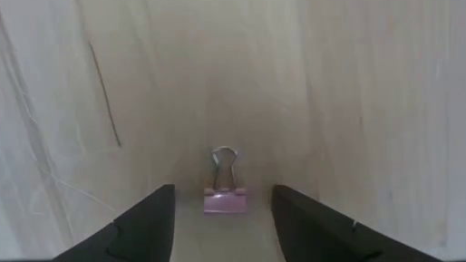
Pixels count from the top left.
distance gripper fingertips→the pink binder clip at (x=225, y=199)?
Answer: 0.5 in
